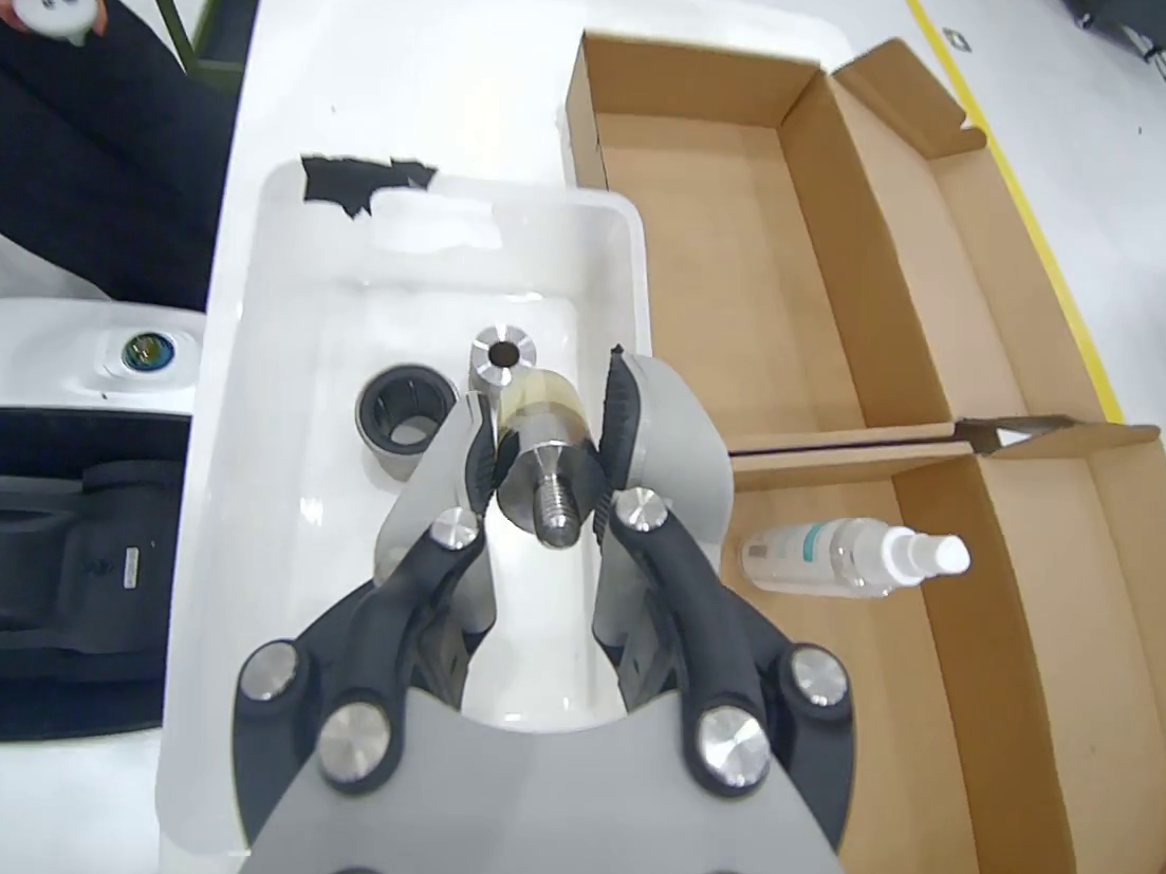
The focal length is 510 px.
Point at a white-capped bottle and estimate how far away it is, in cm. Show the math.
Location: (863, 557)
Edges: (855, 518), (855, 596)
Apparent size = 596 - 518 = 78 px
Physical size ≈ 3.8 cm
Depth = focal length · physical size / apparent size = 510 · 3.8 / 78 = 24.8 cm
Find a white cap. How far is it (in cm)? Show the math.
Location: (919, 554)
Edges: (893, 559), (966, 548)
Apparent size = √((966 - 893)² + (559 - 548)²) = 74 px
Physical size ≈ 2.9 cm
Depth = focal length · physical size / apparent size = 510 · 2.9 / 74 = 20.0 cm
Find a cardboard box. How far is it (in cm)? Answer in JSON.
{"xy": [844, 263], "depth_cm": 39.8}
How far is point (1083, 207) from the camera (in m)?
1.59
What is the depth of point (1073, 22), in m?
2.15
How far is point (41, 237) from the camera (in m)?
0.51
